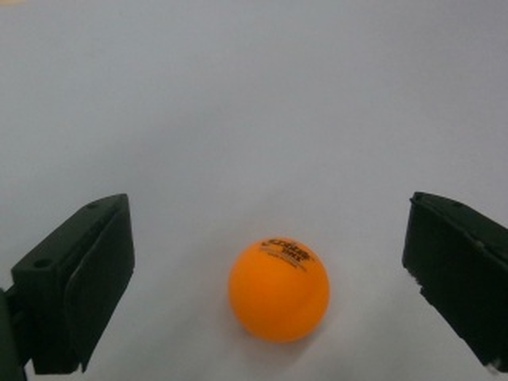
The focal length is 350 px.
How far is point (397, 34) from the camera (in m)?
0.287
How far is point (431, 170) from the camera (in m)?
0.209
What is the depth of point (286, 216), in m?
0.181
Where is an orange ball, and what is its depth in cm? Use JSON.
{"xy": [278, 281], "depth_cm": 12.3}
